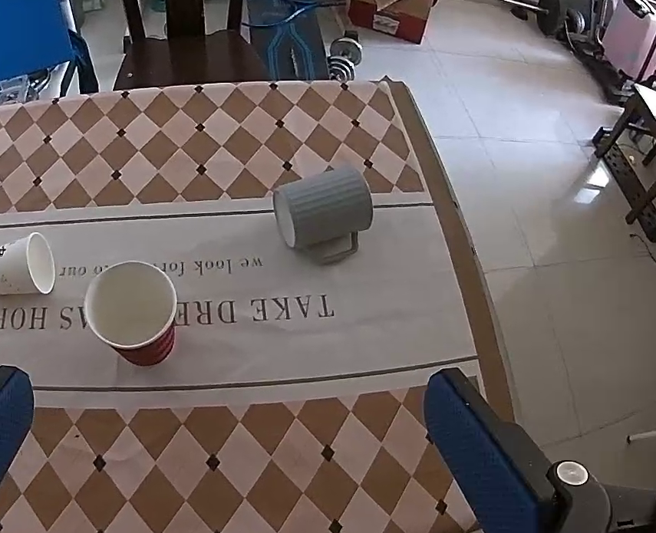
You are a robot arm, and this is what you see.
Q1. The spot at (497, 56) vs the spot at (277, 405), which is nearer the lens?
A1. the spot at (277, 405)

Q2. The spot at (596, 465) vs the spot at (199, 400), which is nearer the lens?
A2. the spot at (199, 400)

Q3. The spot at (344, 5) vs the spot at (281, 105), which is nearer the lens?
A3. the spot at (281, 105)

